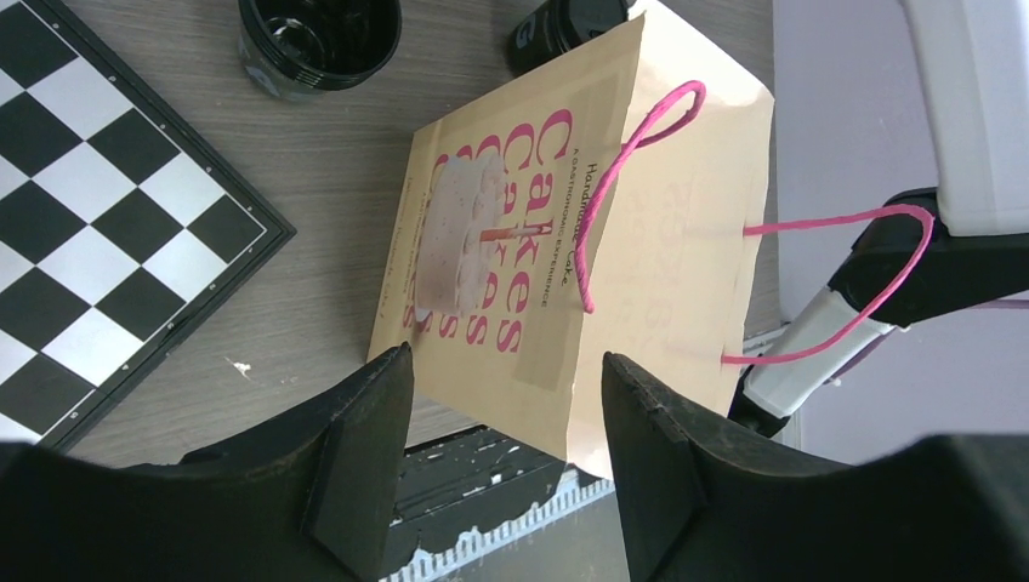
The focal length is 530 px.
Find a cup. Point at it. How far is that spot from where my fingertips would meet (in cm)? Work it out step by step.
Where the fingertips would meet: pixel (505, 357), depth ≈ 14.9 cm
Cup: pixel (316, 43), depth ≈ 38.3 cm
Ahead = object depth - fingertip depth = 38.3 - 14.9 = 23.4 cm
Right of the fingertips ≈ -14.3 cm
Down from the fingertips ≈ -20.3 cm
Straight-line distance = sqrt(ahead^2 + right^2 + down^2) = sqrt(23.4^2 + (-14.3)^2 + (-20.3)^2) = 34.1 cm
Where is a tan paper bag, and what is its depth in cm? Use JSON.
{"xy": [481, 302], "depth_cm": 30.8}
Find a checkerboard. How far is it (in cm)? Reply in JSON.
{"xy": [141, 230], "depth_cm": 33.2}
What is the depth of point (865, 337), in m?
0.415
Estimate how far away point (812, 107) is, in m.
0.793
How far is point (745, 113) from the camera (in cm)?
29.3
